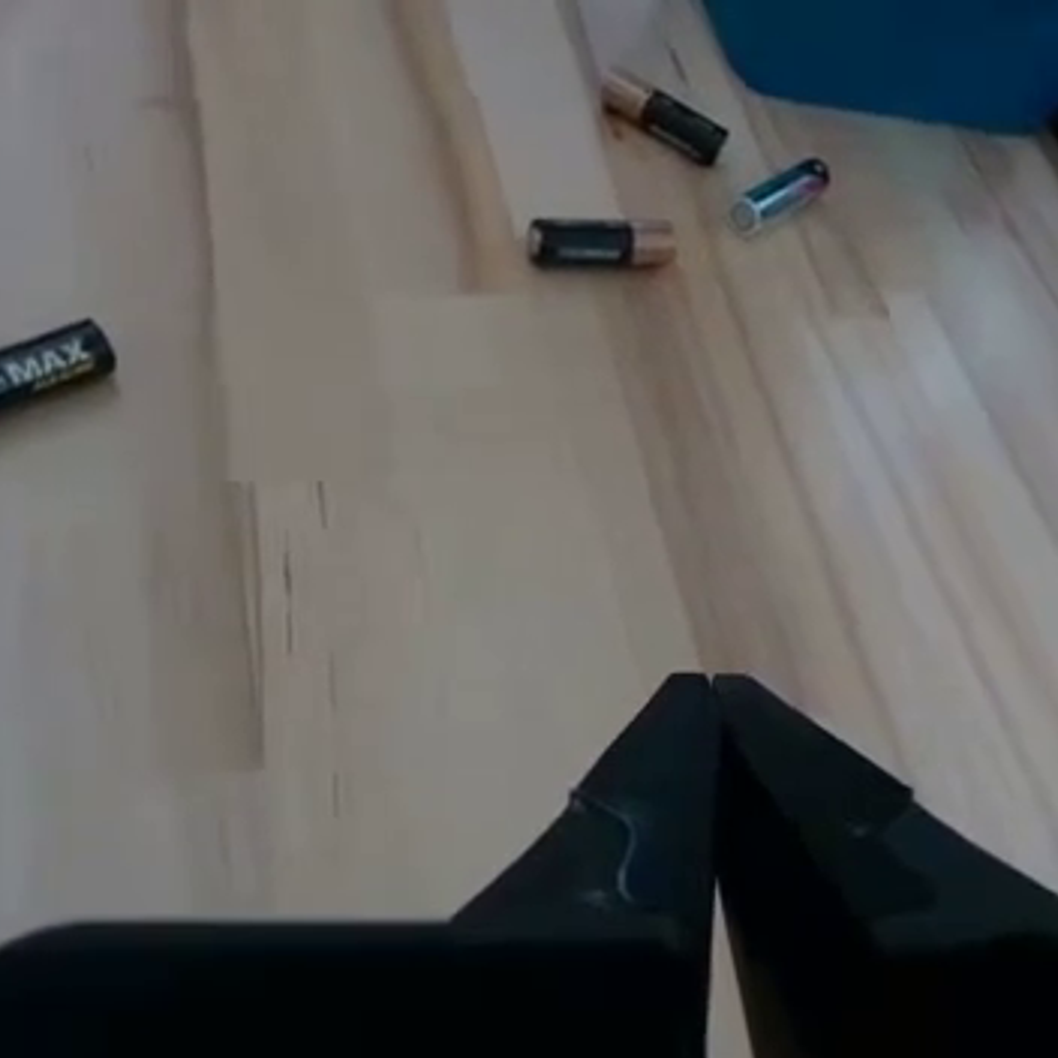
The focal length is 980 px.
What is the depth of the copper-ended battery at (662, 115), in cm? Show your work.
Physical span ~ 5.1 cm
Opposite edges: (604, 81), (720, 150)
Apparent span = sqrt((720 - 604)**2 + (150 - 81)**2) = 135 px
Distance from the camera = focal length * physical span / apparent span = 980 * 5.1 / 135 = 37.0 cm
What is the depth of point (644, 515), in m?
0.277
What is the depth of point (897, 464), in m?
0.320
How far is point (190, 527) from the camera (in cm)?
23.3
